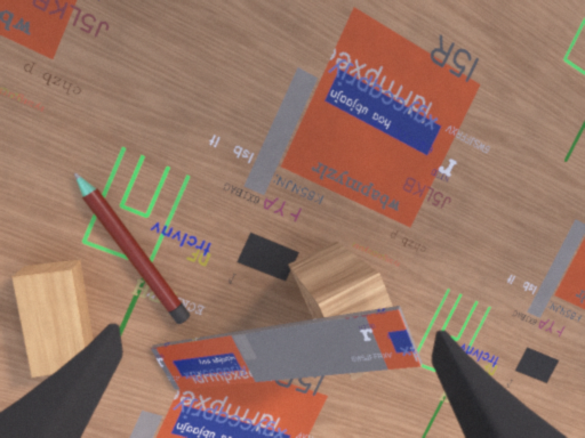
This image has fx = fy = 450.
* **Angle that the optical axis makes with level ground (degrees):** 73
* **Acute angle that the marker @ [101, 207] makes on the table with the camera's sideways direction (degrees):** 59
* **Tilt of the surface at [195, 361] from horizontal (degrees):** 36
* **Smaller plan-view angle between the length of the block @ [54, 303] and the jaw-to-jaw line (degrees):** 85
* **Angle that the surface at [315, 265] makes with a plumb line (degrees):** 0
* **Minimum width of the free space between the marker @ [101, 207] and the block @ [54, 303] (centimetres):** 3.1
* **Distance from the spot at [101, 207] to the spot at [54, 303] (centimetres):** 7.8
